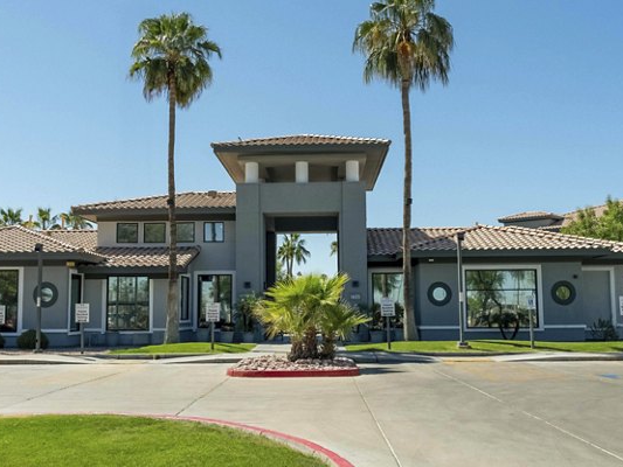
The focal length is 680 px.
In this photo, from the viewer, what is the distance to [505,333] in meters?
28.5

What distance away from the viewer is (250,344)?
2732 cm

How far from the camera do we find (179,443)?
8.04 metres

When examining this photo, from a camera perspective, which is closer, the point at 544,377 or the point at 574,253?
the point at 544,377

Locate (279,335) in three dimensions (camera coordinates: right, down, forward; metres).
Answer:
(-1.41, 4.58, 30.42)

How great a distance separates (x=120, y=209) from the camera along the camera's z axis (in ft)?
104

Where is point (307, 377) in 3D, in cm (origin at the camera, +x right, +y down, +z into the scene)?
(-9, 371, 1749)

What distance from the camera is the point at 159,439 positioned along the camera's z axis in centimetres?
824

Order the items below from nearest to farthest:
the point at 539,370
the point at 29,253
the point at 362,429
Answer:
the point at 362,429, the point at 539,370, the point at 29,253

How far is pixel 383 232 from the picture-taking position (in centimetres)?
3355

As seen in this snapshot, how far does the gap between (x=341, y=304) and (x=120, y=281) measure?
536 inches

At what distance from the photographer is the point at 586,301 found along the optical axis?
99.9 feet

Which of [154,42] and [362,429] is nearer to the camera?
[362,429]

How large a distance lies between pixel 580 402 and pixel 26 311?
22.4 metres

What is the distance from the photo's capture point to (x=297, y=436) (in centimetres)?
931

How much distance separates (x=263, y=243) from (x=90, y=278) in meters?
7.79

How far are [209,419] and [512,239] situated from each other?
21908mm

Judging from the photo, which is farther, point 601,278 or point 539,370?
point 601,278

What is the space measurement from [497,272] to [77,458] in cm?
2406

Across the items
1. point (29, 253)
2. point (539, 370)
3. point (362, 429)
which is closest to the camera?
point (362, 429)

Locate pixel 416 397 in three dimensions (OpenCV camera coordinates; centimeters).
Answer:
(204, 319, 1325)

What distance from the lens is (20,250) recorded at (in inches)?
1056

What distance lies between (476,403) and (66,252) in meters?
19.2
